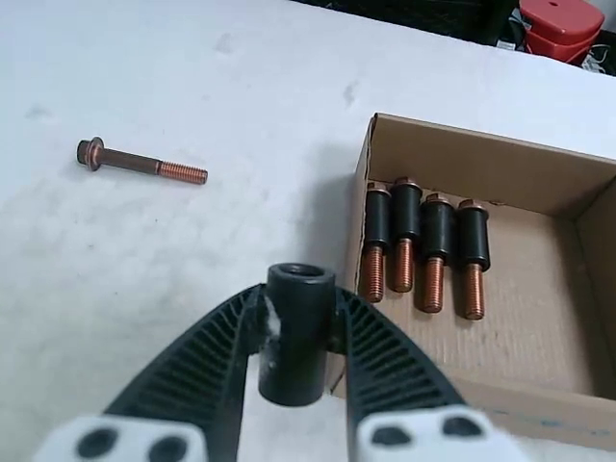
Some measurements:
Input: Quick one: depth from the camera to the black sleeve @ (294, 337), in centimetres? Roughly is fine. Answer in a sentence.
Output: The black sleeve @ (294, 337) is at a depth of 12 centimetres.
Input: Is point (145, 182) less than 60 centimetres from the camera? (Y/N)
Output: Y
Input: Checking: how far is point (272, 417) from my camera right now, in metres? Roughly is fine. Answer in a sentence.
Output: Seen from the camera, point (272, 417) lies at a depth of 0.19 metres.
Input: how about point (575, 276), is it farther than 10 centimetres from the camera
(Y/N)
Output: Y
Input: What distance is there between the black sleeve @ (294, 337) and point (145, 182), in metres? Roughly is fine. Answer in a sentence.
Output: The straight-line distance between the black sleeve @ (294, 337) and point (145, 182) is 0.18 metres.
